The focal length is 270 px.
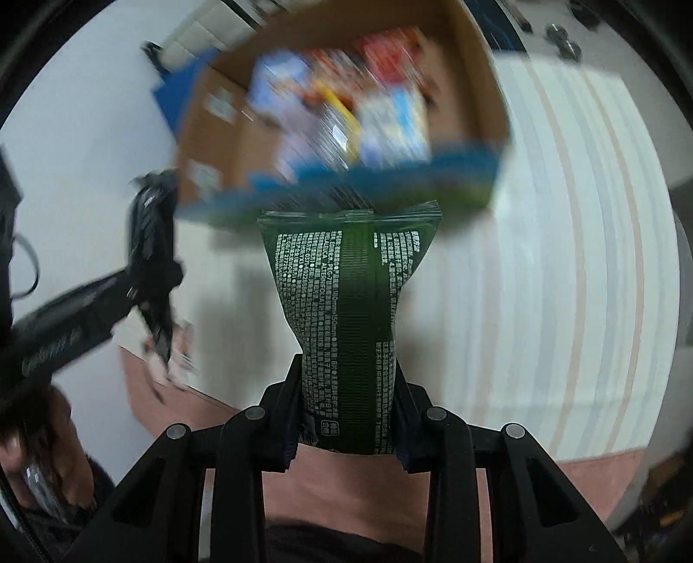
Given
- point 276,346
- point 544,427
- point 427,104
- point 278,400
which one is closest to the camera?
point 278,400

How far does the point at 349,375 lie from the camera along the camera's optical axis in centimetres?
8.0

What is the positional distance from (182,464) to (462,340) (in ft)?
0.727

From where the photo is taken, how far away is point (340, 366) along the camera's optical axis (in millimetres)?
81

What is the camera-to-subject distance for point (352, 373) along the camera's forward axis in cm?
8.0

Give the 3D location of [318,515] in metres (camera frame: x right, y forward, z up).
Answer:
(-0.037, 0.285, -0.317)

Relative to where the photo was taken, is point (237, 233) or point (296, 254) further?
point (237, 233)

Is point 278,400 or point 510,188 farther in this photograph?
point 510,188

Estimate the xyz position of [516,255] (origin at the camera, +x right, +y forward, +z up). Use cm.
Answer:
(14.8, 19.4, 3.3)

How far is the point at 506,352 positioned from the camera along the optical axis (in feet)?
0.650

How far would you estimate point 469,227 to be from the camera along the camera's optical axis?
0.696ft

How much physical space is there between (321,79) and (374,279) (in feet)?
0.997

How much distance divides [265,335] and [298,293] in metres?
0.246

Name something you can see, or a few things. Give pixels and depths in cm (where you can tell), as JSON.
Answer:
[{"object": "dark green soft packet", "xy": [351, 312], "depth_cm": 8.1}, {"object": "white striped table", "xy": [563, 260], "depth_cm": 17.4}, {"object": "box", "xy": [481, 65]}]

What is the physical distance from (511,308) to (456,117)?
194 millimetres

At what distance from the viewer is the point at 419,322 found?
23.3 cm

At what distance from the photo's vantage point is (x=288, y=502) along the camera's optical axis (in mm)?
308

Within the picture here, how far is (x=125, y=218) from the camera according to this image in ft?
1.860
